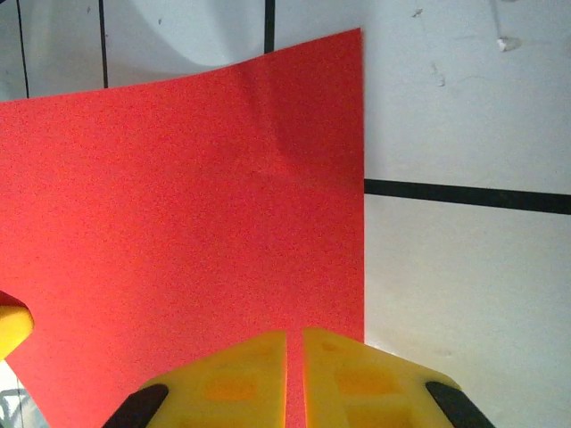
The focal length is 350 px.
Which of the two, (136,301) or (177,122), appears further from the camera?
(136,301)

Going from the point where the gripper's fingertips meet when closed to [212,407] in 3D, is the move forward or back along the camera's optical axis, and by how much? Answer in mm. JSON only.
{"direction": "back", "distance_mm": 35}

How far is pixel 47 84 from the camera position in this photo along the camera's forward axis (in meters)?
0.20

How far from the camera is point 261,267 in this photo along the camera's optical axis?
4.75 inches

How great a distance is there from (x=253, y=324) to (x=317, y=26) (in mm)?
98

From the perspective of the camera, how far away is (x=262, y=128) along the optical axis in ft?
0.37

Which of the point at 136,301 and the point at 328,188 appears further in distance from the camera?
the point at 136,301

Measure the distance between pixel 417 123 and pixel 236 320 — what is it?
0.304 ft

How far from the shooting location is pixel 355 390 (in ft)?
0.24

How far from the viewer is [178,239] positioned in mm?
146

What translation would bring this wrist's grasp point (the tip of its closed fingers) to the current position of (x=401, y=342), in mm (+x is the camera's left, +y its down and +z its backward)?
(-29, -1, -1)

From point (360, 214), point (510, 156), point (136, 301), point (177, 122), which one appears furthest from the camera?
point (136, 301)

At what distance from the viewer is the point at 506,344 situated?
79mm

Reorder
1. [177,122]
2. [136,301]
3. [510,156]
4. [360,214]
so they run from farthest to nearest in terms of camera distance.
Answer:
1. [136,301]
2. [177,122]
3. [360,214]
4. [510,156]

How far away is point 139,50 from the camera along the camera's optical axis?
0.15 m

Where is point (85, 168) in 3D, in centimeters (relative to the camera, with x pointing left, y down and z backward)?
(9.8, -2.4, -17.2)

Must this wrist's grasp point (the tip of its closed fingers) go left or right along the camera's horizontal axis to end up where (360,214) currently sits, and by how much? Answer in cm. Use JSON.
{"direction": "right", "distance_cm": 1.9}

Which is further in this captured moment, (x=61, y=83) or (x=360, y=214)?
(x=61, y=83)

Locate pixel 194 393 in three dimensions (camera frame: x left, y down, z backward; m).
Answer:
(0.016, 0.031, -0.062)

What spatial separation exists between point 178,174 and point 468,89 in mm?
105

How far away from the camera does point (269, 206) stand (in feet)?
0.38

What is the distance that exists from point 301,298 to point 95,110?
0.426 feet

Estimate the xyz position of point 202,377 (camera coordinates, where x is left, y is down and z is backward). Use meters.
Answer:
(0.016, 0.031, -0.068)

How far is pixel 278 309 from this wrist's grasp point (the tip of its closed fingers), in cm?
2.6

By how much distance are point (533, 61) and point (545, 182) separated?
0.02 m

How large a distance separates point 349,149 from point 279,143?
0.02 m

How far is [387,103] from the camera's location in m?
0.09
